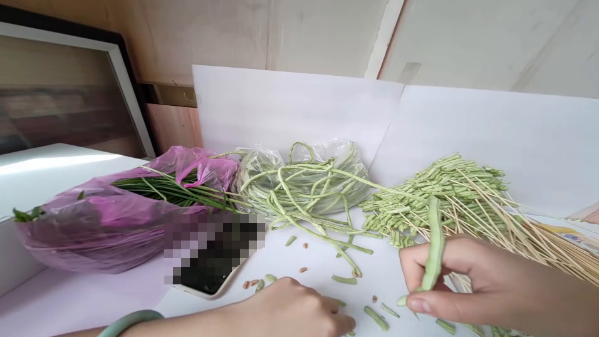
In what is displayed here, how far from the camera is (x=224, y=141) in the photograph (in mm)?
577

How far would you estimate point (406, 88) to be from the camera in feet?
1.432

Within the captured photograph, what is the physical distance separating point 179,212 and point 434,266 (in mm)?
307

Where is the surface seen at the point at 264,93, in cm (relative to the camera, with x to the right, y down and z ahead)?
(-8.9, -25.1, 47.9)

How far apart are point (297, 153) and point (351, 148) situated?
0.152 metres

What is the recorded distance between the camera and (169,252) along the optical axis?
0.295m

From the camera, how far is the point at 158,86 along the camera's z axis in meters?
0.572

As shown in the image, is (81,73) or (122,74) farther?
(122,74)

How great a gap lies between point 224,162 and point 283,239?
22.3cm

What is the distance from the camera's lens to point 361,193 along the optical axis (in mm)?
468

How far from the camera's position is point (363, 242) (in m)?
0.378

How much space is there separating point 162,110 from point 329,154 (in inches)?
21.05

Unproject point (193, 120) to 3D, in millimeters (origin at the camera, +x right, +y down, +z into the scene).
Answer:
(-321, -195, 570)

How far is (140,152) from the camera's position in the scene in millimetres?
602

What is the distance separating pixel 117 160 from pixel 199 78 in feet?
1.092

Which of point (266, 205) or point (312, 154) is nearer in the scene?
point (266, 205)

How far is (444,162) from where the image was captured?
40.8cm

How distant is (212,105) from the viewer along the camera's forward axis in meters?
0.516

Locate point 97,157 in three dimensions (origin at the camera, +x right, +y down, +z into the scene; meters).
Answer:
(-0.378, -0.028, 0.344)

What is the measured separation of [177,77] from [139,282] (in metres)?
0.614
